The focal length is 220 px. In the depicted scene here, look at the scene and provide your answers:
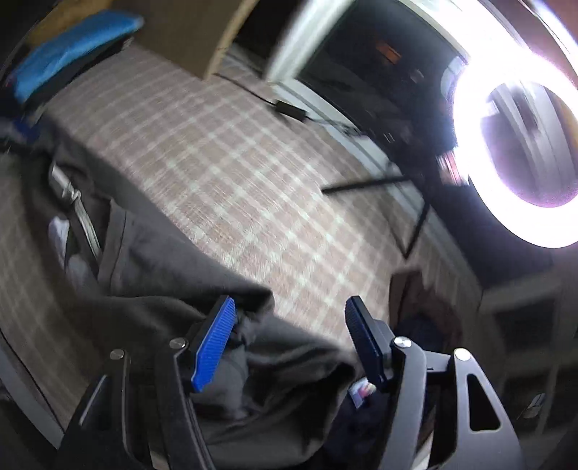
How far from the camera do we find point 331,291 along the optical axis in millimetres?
288

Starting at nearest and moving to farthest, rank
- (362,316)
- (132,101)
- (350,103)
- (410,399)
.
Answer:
(410,399) → (362,316) → (132,101) → (350,103)

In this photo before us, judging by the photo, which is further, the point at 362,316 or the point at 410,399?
the point at 362,316

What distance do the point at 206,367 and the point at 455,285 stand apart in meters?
0.605

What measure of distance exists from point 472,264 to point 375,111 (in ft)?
1.639

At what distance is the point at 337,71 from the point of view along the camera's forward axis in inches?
11.90

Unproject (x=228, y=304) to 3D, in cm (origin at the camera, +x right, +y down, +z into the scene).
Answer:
(-3.4, 3.5, 11.7)

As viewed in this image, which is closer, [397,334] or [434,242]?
[397,334]

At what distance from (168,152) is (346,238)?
282mm

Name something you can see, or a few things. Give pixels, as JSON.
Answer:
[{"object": "ring light", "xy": [520, 156]}]

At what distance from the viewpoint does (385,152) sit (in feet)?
1.296

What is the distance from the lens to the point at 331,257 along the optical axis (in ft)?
0.998

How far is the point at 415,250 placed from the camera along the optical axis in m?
0.400

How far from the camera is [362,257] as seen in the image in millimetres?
330

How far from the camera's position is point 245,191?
0.909ft

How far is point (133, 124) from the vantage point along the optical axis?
23.0 cm

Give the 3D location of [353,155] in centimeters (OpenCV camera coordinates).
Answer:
(12.5, -16.7, 39.9)

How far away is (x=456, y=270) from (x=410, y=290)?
11.65 inches
